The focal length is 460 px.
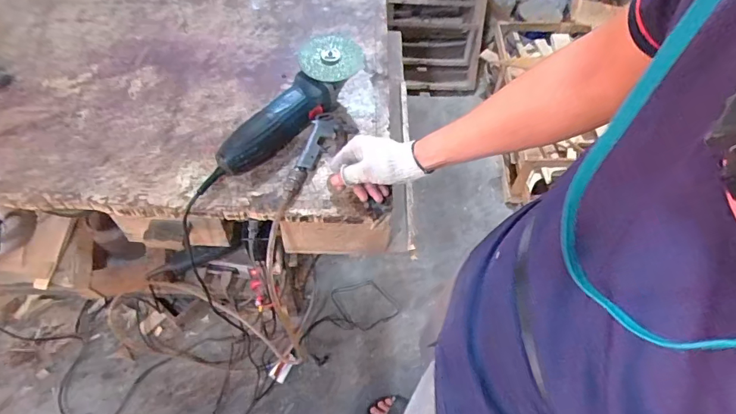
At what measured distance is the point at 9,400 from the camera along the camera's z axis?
3.765 ft

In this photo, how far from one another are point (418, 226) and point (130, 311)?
86.4 cm

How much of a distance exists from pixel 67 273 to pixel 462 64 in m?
1.47

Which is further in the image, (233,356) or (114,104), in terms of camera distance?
(233,356)

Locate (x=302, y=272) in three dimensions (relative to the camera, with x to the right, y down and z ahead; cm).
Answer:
(-19.5, 19.5, 135.5)

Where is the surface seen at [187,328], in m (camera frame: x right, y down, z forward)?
(-0.492, 0.330, 1.242)

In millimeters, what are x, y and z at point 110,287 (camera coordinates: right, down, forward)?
(-622, 195, 1101)

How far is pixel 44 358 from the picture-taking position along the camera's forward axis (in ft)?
3.93

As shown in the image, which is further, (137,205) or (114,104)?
(114,104)

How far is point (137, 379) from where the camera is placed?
1.19m

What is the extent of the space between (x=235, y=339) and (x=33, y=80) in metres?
0.77

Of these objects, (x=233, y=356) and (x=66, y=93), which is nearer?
(x=66, y=93)

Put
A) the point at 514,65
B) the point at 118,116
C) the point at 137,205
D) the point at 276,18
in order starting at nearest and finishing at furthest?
the point at 137,205 → the point at 118,116 → the point at 276,18 → the point at 514,65

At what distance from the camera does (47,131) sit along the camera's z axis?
694 mm

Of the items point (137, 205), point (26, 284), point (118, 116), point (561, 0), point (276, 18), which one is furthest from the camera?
point (561, 0)

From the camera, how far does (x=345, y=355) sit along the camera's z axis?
4.148 ft

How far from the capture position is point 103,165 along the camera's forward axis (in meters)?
0.67

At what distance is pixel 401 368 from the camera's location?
127.1 cm

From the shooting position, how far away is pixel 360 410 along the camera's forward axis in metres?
1.21

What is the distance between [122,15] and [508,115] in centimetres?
74.4

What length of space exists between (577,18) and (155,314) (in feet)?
5.35

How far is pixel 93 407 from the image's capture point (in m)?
1.15

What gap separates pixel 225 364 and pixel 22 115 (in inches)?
30.80
